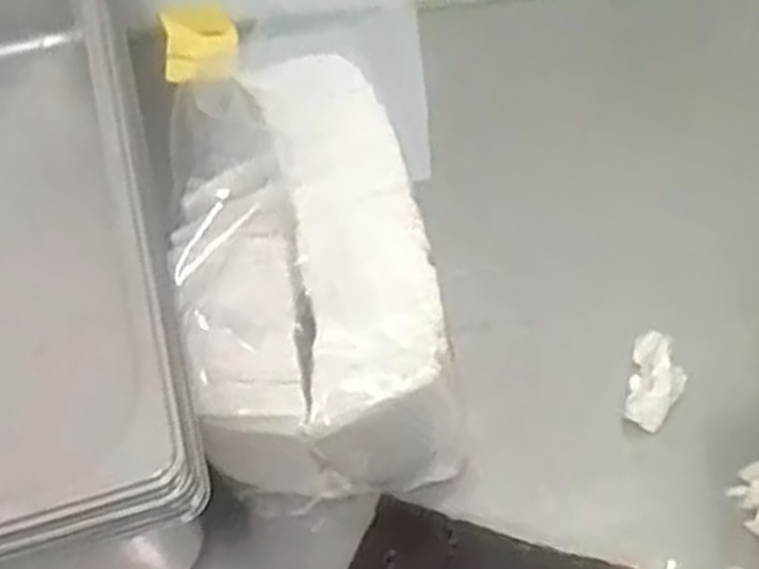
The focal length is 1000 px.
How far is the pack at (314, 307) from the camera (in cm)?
62.4
